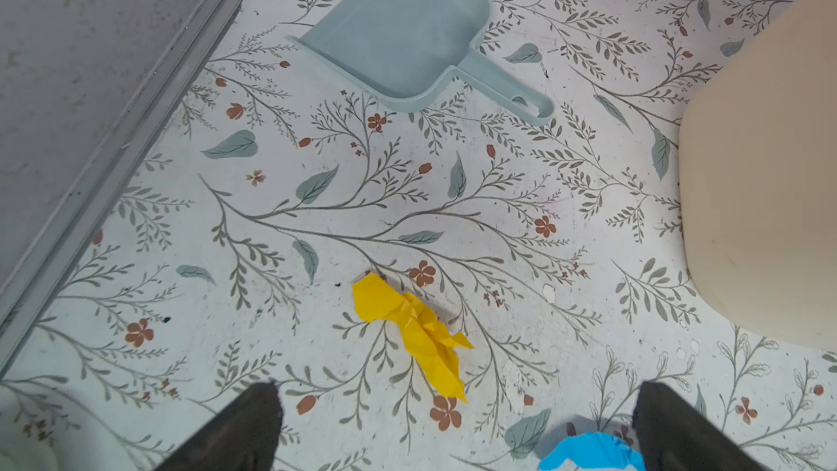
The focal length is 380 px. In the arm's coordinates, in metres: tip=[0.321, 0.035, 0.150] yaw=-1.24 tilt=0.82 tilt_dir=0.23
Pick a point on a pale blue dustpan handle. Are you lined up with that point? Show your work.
Pale blue dustpan handle: pixel (477, 69)
Spot straight below the gripper: (429, 368)
Gap right in the picture: about 0.033 m
Gap up in the picture: about 0.198 m
Picture right, in the arm's axes = (cos(yaw), sin(yaw)) = (cos(-1.24), sin(-1.24)) = (0.325, -0.946)
Picture up, in the arm's axes = (-sin(yaw), cos(yaw)) = (0.946, 0.325)
Move = gap right * picture right + gap up * picture up = 0.033 * (0.325, -0.946) + 0.198 * (0.946, 0.325) = (0.198, 0.033) m
New position = tip + move = (0.321, 0.035) + (0.198, 0.033) = (0.519, 0.068) m
Distance to move = sqrt(0.198^2 + 0.033^2) = 0.201 m
Lined up (within 0.02 m)? 0.201 >= 0.02, so no
